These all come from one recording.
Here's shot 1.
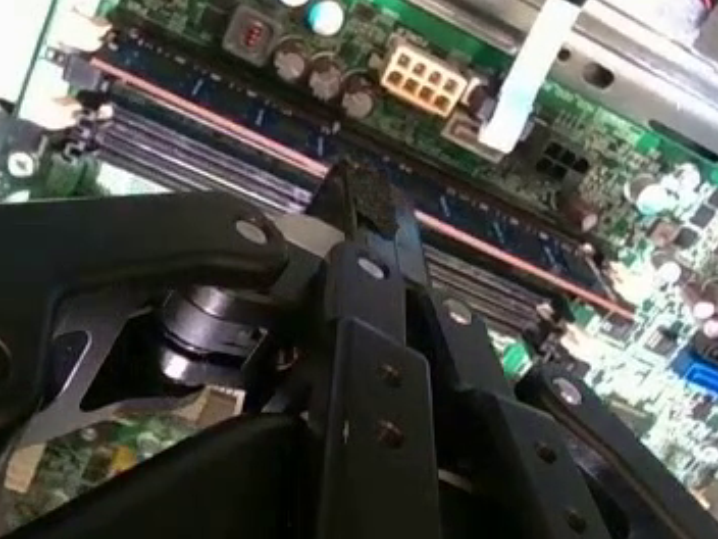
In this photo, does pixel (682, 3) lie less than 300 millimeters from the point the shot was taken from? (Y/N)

Y.

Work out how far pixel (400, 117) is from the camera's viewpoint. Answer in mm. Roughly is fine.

Approx. 201 millimeters.

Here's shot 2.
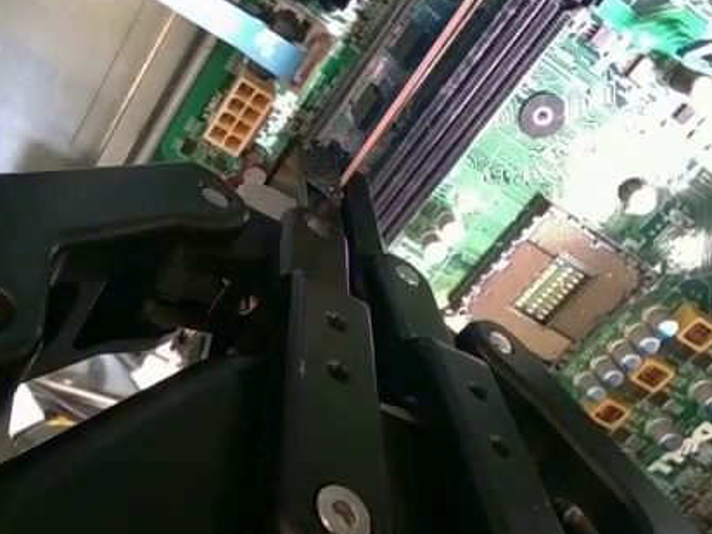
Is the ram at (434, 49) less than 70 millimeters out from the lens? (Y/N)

N.

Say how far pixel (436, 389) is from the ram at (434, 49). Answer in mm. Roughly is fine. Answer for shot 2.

Approx. 97 millimeters.

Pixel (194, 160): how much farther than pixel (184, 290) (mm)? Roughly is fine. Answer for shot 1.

Approx. 97 millimeters.

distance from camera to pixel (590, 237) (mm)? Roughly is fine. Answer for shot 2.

Approx. 199 millimeters.

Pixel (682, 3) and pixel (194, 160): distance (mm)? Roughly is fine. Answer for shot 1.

Approx. 133 millimeters.

